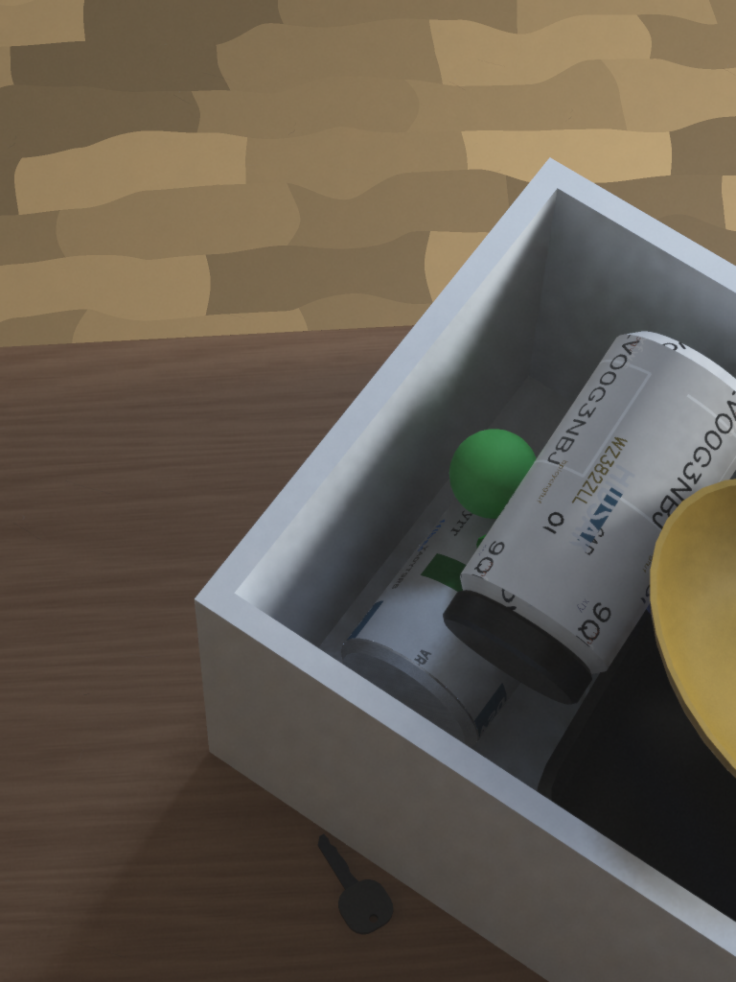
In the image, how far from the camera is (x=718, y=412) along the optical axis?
3.522ft

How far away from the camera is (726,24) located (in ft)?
7.192

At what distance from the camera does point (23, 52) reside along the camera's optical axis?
2.165 meters

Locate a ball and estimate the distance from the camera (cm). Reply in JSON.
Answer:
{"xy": [489, 471], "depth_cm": 113.1}

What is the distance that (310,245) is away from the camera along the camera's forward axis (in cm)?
208.6

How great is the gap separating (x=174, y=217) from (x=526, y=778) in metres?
1.004

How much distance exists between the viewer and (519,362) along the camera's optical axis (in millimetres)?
1245

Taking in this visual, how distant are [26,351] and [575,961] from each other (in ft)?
1.357

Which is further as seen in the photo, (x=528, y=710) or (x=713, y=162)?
(x=713, y=162)

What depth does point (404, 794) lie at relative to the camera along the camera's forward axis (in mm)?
1066

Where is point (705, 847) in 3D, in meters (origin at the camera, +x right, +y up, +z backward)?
(0.152, -0.160, -1.167)

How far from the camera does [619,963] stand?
1.065 m

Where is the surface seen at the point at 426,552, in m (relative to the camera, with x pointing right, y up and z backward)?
(0.026, -0.028, -1.164)

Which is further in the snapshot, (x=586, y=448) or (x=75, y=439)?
(x=75, y=439)

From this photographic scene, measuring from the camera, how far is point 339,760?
1.084 meters

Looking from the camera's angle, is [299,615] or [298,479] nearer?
[298,479]

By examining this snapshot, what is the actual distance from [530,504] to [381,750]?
0.396 ft

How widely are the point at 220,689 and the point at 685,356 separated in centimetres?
24.2
